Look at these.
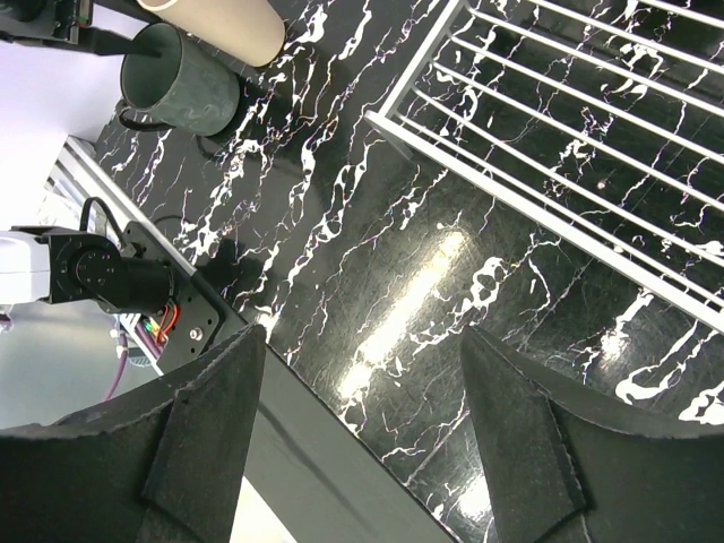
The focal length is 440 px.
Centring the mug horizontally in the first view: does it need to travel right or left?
right
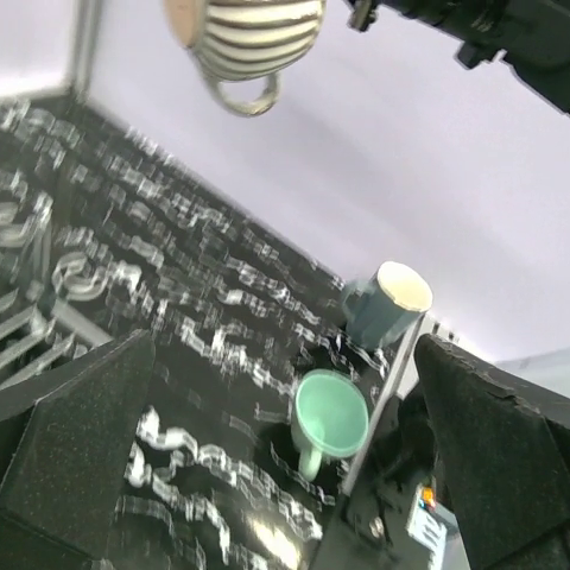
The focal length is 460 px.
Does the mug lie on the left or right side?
right
